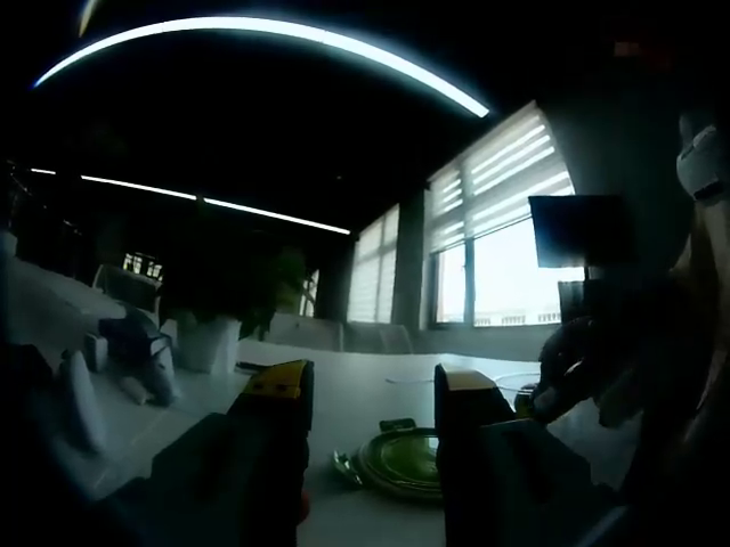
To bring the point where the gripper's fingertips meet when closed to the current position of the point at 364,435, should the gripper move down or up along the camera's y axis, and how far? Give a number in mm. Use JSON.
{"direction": "down", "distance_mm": 177}

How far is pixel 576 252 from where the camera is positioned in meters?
0.818

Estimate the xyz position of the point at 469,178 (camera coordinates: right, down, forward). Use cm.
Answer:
(98.4, -82.9, 221.4)

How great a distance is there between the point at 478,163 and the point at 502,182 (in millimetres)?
446

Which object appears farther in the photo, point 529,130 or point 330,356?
point 529,130

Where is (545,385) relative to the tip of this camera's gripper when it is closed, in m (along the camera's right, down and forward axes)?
(0.186, 0.083, 0.056)

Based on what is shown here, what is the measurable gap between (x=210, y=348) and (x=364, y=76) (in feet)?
7.257

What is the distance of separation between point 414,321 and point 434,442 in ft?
7.824

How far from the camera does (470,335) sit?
1828 millimetres

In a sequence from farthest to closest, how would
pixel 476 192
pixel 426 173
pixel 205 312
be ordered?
pixel 426 173
pixel 476 192
pixel 205 312

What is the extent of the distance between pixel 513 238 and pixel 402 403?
5.535ft

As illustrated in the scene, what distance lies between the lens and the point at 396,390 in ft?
1.667

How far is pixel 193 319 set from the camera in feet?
1.126

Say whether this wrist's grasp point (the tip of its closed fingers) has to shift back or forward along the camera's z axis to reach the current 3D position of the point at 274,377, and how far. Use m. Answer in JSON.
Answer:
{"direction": "back", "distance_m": 0.031}

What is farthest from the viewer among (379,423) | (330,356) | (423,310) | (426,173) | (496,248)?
(426,173)

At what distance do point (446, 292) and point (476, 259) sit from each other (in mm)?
486

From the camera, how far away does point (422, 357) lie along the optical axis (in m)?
1.193

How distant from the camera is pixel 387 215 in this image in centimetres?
383.6

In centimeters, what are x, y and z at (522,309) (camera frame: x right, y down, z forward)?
(108.1, 35.4, 146.5)

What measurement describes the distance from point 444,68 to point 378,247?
9.402 ft

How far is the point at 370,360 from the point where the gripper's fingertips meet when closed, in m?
0.894

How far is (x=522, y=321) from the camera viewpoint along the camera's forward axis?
4.715 ft

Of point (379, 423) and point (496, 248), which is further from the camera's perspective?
point (496, 248)

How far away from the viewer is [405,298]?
9.218 ft

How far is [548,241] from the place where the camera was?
0.891 meters

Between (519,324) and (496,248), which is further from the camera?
(496,248)

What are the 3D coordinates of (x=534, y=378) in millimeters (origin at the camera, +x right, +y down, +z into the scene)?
(492, 361, 544)
